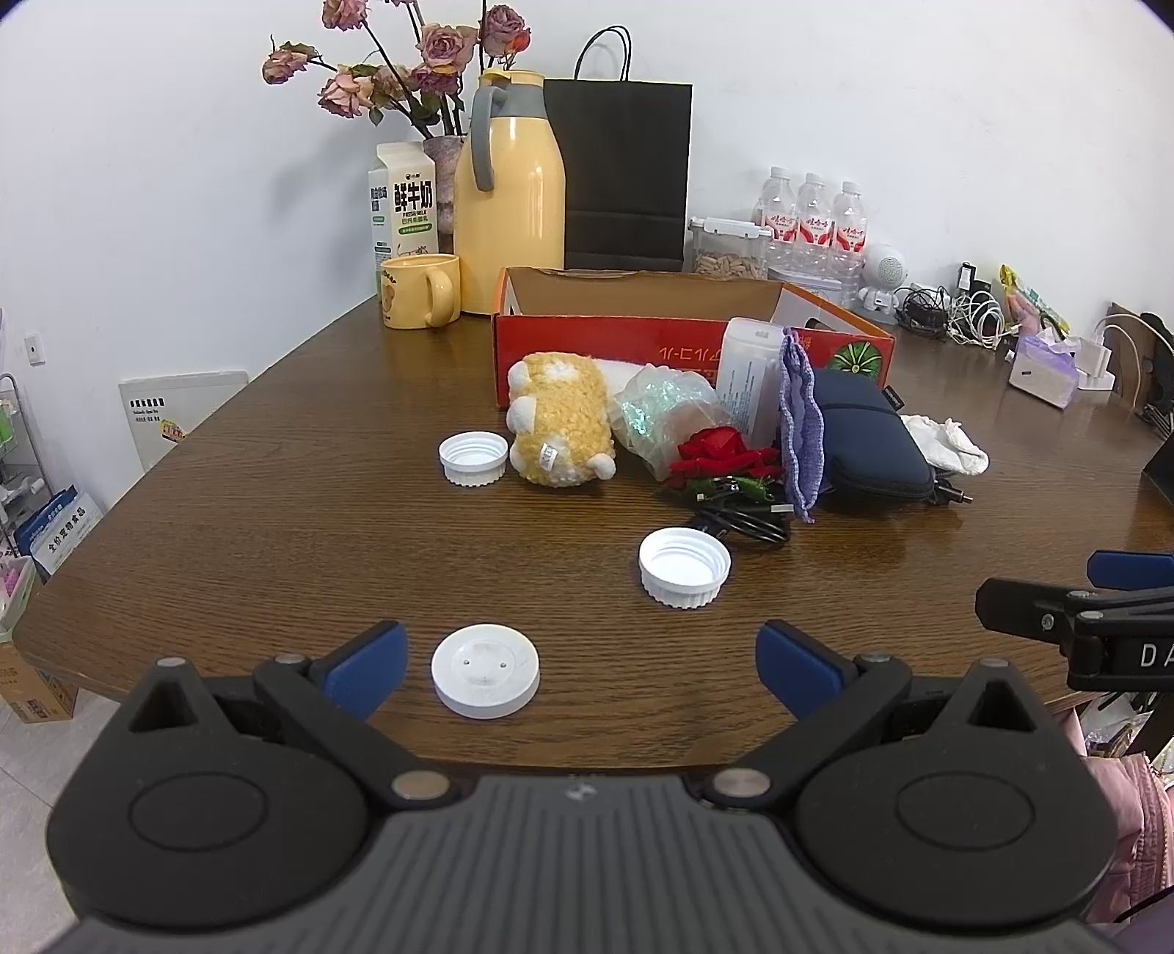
Which direction should the yellow plush toy be pushed, toward the camera or away from the camera, so it ends up the same distance from the lens as the white round lid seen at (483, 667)? Answer in JSON.
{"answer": "toward the camera"}
Switching sharp focus from the yellow plush toy to the yellow thermos jug, should the focus distance move farther or nearer? Answer in JSON.
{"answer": "farther"}
